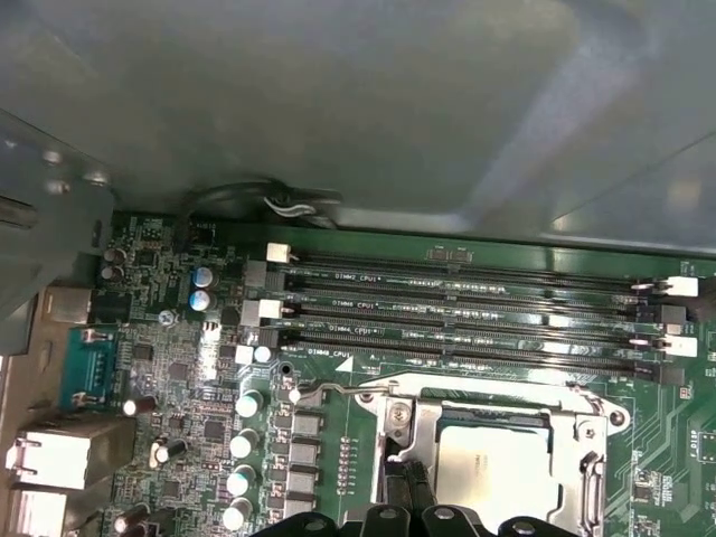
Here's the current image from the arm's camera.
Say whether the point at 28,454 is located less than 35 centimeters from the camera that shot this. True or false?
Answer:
True
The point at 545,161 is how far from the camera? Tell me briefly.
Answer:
The point at 545,161 lies at roughly 9.7 centimeters from the camera.
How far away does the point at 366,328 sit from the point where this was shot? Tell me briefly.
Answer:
The depth of the point at 366,328 is 17.1 centimeters.
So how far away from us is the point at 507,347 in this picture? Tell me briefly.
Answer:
Looking through the camera, the point at 507,347 is about 16.8 centimeters away.
